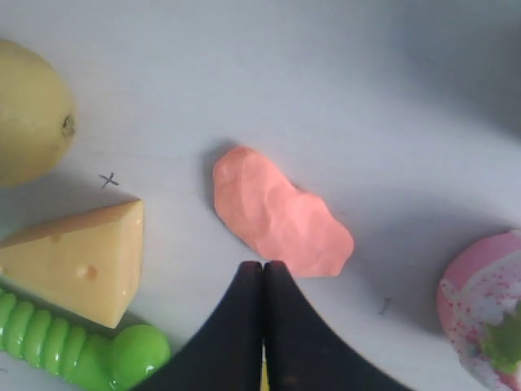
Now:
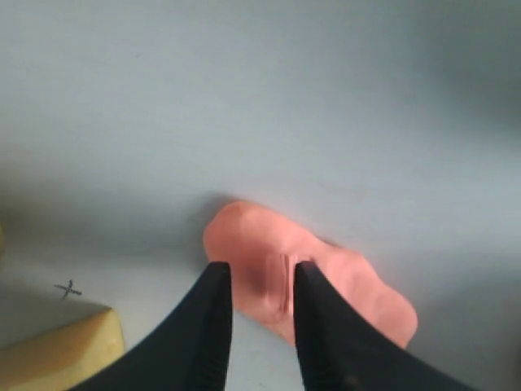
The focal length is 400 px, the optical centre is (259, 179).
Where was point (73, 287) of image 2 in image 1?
[113, 179]
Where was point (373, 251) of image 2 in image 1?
[334, 186]
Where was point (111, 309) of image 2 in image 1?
[140, 200]
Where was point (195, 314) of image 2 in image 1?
on the gripper
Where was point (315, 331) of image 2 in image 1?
on the gripper
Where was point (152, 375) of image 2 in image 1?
on the gripper
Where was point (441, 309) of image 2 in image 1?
[374, 236]
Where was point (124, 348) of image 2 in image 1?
[142, 232]
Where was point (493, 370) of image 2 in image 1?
[405, 288]
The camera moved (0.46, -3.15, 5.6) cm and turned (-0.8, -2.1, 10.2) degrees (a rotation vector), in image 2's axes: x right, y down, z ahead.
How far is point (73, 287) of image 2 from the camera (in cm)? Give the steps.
In image 1: (113, 179)
Lens distortion: small
Corrected for the turn = (113, 179) rotated by (0.8, 2.1, -10.2) degrees = (131, 198)
Disparity in y = 198 - 287 = -89 px
Pixels from centre = 198 - 179 = 19 px
Depth = (focal length · move down - pixels from centre · move ahead) / disparity = (400 · (-3.15) - 19 · 5.6) / (-89) = (-1260 - 106.4) / (-89) = -1366.4 / (-89) = 15.4 cm
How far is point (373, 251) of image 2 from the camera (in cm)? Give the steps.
In image 1: (334, 186)
Lens distortion: small
Corrected for the turn = (334, 186) rotated by (0.8, 2.1, -10.2) degrees = (349, 166)
Disparity in y = 166 - 251 = -85 px
Pixels from centre = 166 - 179 = -13 px
Depth = (focal length · move down - pixels from centre · move ahead) / disparity = (400 · (-3.15) - (-13) · 5.6) / (-85) = (-1260 - (-72.8)) / (-85) = -1187.2 / (-85) = 14.0 cm
